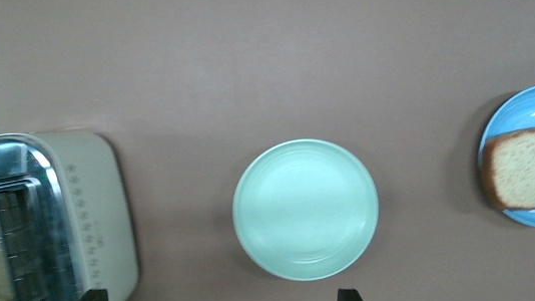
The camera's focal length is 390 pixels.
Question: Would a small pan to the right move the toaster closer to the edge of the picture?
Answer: yes

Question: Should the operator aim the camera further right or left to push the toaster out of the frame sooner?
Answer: right

